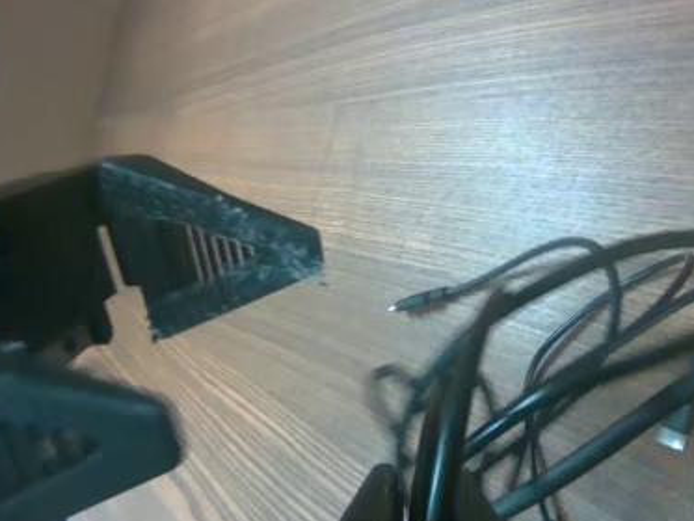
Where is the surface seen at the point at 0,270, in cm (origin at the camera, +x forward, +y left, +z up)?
(18.2, 9.6, -0.3)

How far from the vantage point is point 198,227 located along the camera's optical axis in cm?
20.9

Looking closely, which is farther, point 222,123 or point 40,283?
point 222,123

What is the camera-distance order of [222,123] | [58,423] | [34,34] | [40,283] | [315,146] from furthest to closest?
[34,34], [222,123], [315,146], [40,283], [58,423]

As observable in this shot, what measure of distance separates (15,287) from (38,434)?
7.9cm

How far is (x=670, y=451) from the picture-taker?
222 millimetres

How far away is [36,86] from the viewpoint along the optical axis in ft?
2.944

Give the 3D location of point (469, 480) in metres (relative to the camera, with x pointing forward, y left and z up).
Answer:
(0.082, -0.017, -0.031)

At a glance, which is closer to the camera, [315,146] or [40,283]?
[40,283]

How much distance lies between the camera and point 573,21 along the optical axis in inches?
11.43

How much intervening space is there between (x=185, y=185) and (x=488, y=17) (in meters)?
0.219

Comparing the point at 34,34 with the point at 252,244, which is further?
the point at 34,34

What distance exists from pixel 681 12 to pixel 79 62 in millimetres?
872

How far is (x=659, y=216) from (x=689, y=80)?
0.193 ft

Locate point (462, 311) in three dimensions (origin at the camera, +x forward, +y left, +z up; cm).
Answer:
(32.0, -6.3, -2.8)

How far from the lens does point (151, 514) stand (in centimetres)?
58.9

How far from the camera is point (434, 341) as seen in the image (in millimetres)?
333

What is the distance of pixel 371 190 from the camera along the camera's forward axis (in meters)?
0.399

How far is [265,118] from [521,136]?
0.280m

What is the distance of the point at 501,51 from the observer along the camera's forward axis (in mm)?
326

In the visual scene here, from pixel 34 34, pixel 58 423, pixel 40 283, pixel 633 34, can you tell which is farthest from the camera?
pixel 34 34

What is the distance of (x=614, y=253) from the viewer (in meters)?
0.254

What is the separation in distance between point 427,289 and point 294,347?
135mm
